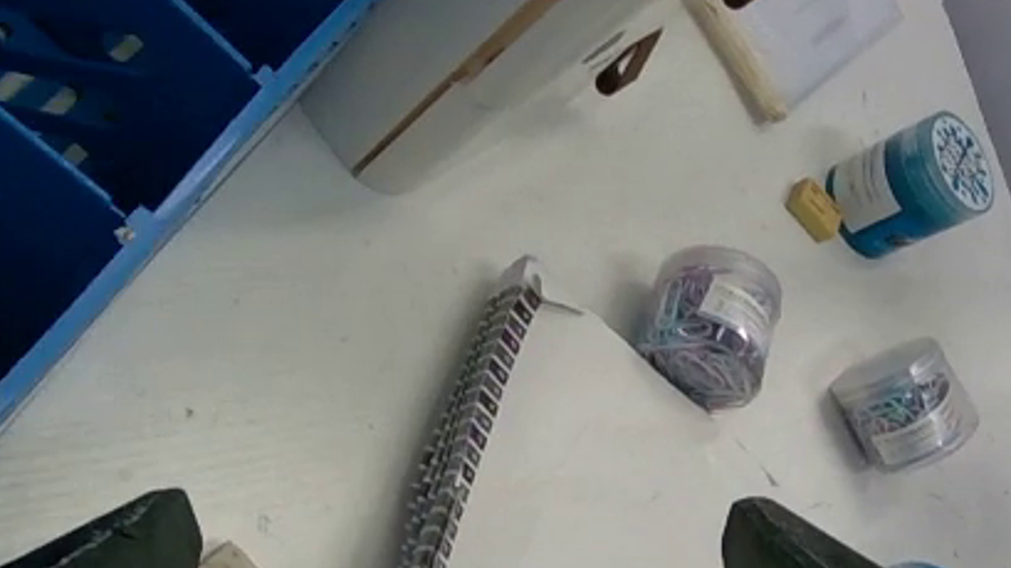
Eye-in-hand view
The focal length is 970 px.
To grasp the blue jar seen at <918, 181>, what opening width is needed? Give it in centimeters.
6.0 cm
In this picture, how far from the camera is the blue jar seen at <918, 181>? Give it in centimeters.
54.0 cm
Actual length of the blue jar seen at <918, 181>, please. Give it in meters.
0.087 m
